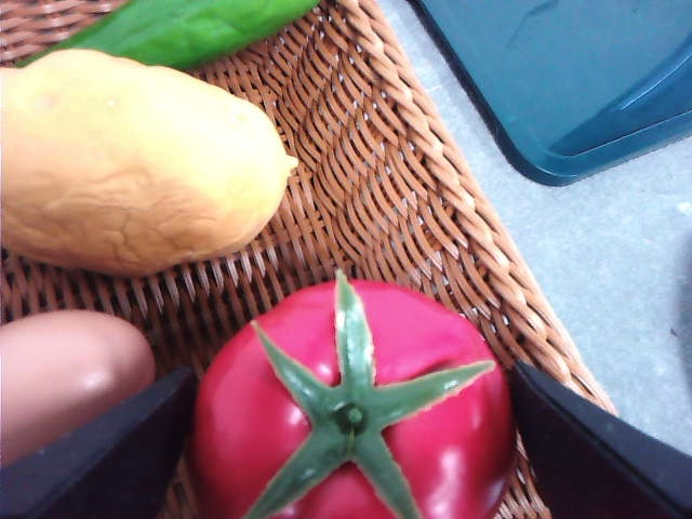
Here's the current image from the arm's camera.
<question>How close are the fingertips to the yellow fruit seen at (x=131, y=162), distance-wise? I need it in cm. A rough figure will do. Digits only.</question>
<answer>8</answer>
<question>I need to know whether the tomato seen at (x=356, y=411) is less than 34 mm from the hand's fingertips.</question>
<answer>yes</answer>
